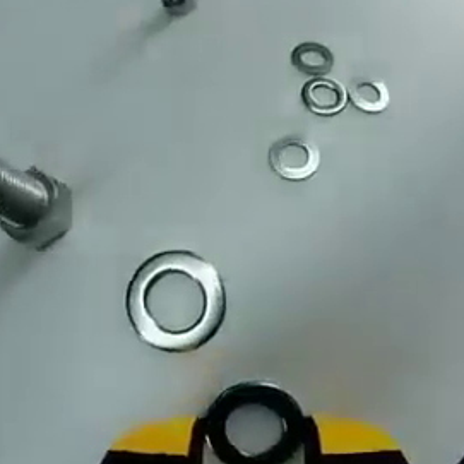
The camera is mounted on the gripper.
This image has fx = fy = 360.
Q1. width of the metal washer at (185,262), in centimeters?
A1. Maybe 3.7 centimeters.

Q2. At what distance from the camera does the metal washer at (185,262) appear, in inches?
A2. It's about 5.2 inches away.

